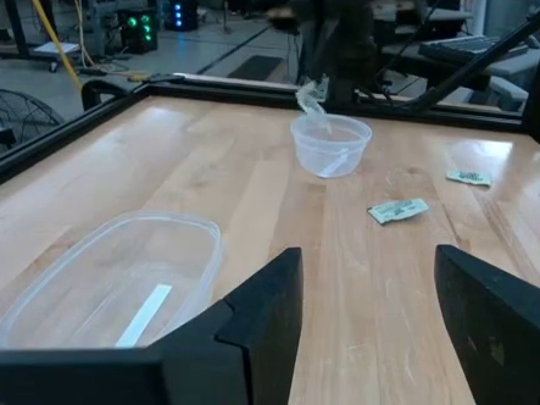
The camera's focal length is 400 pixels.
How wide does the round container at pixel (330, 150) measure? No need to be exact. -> About 9 cm, judging by the image.
